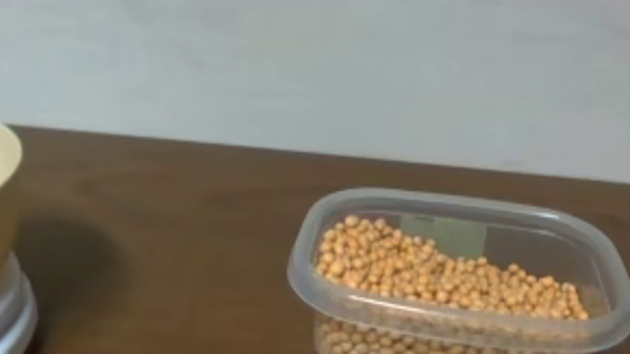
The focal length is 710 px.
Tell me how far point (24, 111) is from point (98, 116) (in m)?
0.071

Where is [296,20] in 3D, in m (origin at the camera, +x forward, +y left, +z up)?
(0.581, 0.015, 0.123)

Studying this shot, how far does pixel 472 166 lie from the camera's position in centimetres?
61.1

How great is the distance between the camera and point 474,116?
0.594 m

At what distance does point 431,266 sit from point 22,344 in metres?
0.215

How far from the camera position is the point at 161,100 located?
62.3cm

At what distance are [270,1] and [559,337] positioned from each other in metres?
0.382

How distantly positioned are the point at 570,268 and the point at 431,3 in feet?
0.872

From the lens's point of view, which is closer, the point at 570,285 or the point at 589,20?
the point at 570,285

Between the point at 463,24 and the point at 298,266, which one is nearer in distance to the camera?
the point at 298,266

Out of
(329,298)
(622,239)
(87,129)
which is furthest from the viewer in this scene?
(87,129)

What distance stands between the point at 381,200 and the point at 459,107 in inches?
8.93

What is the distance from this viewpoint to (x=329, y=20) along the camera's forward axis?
0.578 m

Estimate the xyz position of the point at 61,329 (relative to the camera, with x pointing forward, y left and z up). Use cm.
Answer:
(38.5, 14.1, -8.5)

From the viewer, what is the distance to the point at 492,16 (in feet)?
1.842

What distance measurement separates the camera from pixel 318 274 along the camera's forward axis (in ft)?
1.047

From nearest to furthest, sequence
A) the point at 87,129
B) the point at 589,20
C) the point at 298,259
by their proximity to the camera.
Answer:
the point at 298,259 < the point at 589,20 < the point at 87,129

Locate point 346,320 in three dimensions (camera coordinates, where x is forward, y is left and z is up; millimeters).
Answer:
(303, -14, -63)

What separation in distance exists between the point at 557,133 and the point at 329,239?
1.000ft

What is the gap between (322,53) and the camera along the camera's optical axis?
0.589 meters

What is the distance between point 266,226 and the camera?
504 mm

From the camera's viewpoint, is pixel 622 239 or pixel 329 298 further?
pixel 622 239

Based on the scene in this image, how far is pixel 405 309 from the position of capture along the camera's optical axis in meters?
0.295
